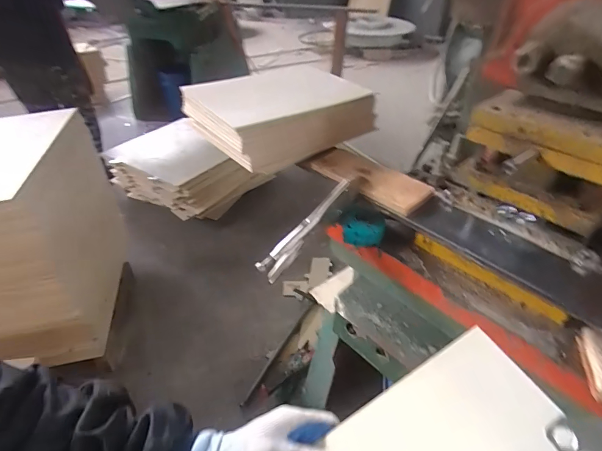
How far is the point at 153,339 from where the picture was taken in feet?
4.66

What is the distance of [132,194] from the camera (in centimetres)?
221.9

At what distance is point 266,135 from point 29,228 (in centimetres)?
76.1

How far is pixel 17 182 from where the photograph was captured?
152.0 centimetres

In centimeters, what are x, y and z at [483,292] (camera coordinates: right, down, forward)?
(26.0, 9.6, 52.9)

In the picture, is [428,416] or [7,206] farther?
[7,206]

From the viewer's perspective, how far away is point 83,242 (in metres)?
1.69

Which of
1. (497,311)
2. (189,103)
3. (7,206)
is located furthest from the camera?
(7,206)

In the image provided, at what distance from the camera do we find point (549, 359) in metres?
0.45

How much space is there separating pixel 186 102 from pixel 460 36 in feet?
2.05

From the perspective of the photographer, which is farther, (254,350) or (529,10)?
(254,350)

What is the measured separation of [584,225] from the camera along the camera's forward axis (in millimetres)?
409

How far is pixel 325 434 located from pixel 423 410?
0.10 meters

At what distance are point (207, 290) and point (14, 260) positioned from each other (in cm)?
71.7

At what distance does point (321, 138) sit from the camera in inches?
27.72

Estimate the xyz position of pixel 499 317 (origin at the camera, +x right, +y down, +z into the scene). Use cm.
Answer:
(26.7, 12.4, 49.9)

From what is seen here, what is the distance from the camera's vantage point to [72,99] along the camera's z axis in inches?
81.42

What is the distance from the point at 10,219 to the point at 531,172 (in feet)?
3.72

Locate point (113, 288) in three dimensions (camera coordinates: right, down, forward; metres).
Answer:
(-0.846, 0.284, 1.669)

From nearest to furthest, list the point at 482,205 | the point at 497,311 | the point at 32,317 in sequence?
the point at 497,311
the point at 482,205
the point at 32,317

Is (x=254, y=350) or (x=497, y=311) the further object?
(x=254, y=350)

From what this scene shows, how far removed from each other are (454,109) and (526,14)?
0.48 m

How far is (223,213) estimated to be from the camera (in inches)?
83.85
